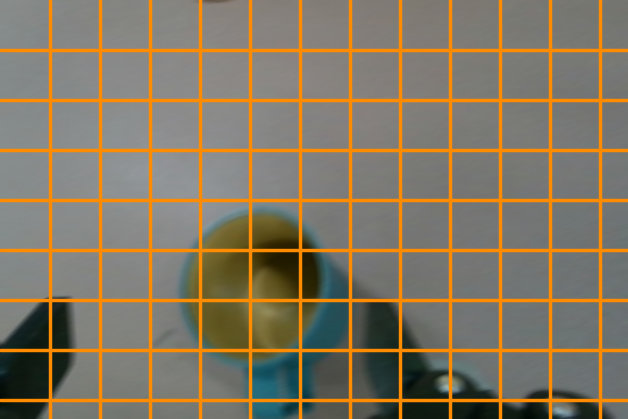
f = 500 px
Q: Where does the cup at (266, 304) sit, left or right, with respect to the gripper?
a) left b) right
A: b
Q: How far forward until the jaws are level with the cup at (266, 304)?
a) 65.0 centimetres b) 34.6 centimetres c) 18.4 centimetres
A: c
